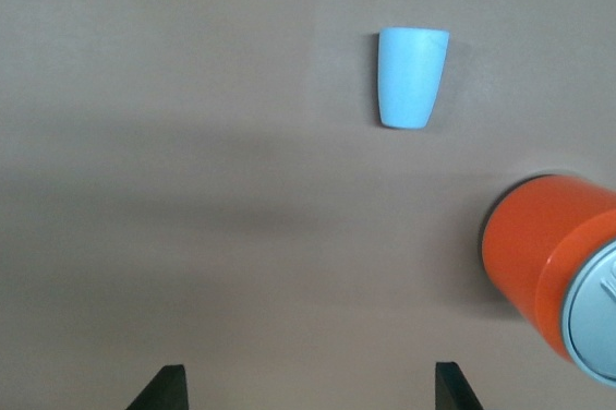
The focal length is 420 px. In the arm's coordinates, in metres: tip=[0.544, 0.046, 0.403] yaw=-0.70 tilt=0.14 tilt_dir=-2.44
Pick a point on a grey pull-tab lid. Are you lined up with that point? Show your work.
Grey pull-tab lid: at (582, 285)
Spot straight below the gripper: (335, 182)
Gap right in the image ≈ 0.224 m
Gap up in the image ≈ -0.057 m
Image right, in the arm's axes = (cos(yaw), sin(yaw)) = (cos(-0.70), sin(-0.70)) = (0.765, -0.644)
Image up, in the arm's axes = (-sin(yaw), cos(yaw)) = (0.644, 0.765)
Move = gap right * image right + gap up * image up = 0.224 * (0.765, -0.644) + (-0.057) * (0.644, 0.765) = (0.135, -0.188) m
Goal = tip + move = (0.544, 0.046) + (0.135, -0.188) = (0.679, -0.142) m
Length of the move = sqrt(0.135^2 + (-0.188)^2) = 0.231 m
Lined up (within 0.02 m)? 0.231 >= 0.02, so no
